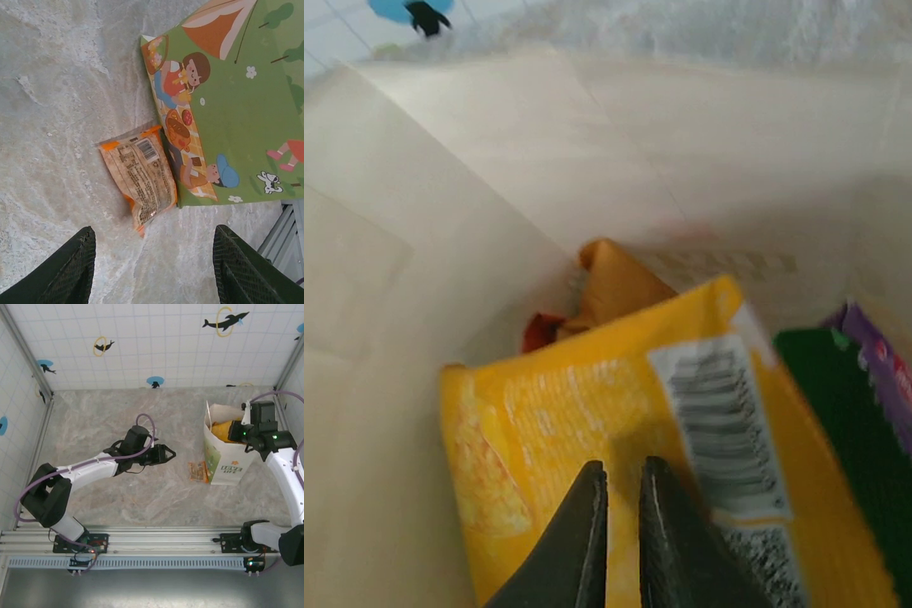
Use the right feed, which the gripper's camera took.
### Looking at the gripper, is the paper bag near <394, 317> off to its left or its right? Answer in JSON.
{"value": "left"}

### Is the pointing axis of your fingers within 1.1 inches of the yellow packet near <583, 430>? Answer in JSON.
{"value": true}

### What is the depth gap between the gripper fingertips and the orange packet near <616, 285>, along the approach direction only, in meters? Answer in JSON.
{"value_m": 0.111}

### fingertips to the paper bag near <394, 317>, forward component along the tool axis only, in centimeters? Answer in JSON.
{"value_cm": 6.5}

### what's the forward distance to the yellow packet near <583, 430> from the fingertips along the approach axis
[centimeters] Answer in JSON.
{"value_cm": 2.7}

